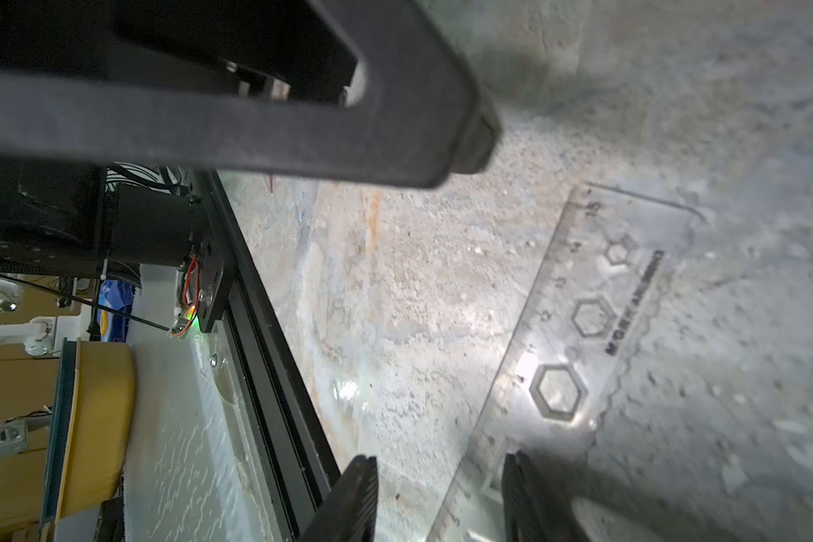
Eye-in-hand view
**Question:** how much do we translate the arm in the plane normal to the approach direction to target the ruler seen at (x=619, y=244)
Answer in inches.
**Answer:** 1.7 inches right, then 2.3 inches up

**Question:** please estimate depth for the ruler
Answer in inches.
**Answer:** Approx. 3.2 inches

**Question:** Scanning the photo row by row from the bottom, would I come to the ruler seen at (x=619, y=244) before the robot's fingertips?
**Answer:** No

